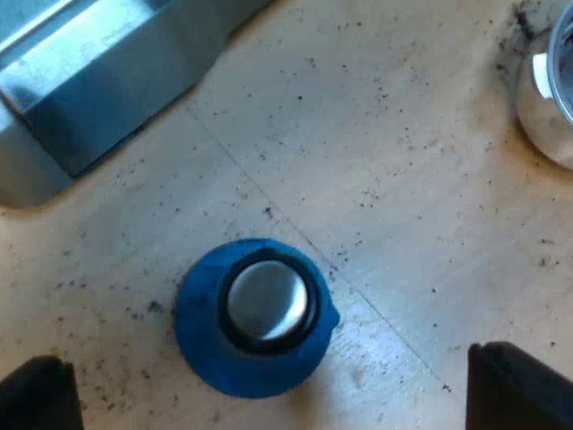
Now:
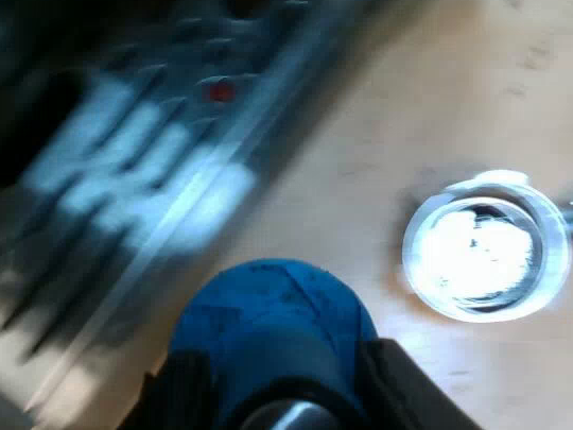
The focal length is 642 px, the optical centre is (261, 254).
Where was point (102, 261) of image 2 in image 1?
out of view
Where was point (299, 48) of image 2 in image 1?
out of view
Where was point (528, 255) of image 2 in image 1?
out of view
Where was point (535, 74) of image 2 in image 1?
out of view
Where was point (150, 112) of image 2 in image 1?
out of view
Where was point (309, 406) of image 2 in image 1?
out of view
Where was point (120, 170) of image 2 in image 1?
out of view
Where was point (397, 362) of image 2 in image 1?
on the gripper
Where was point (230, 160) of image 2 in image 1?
out of view
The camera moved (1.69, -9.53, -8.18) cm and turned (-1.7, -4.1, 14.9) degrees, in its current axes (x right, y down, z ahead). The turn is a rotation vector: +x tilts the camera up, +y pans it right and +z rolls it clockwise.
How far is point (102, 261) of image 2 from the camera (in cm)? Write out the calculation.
Same point in image 1: out of view, so can't triangulate
Depth: about 25.6 cm
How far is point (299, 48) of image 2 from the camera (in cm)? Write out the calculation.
Same point in image 1: out of view, so can't triangulate
Depth: about 26.7 cm
